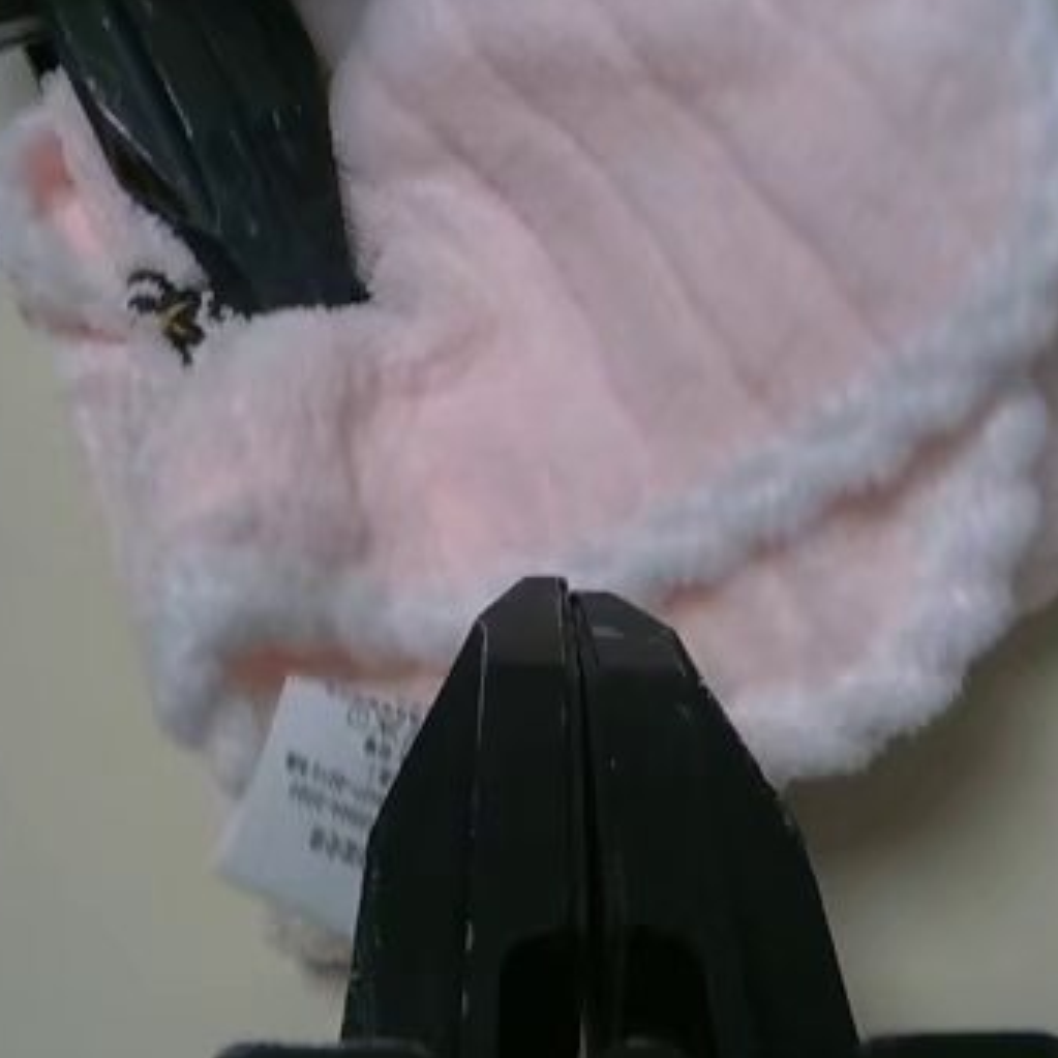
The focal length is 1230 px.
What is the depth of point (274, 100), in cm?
17.8
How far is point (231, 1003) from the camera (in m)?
0.147
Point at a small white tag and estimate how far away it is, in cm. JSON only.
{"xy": [305, 808], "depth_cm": 12.5}
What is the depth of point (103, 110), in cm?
17.6
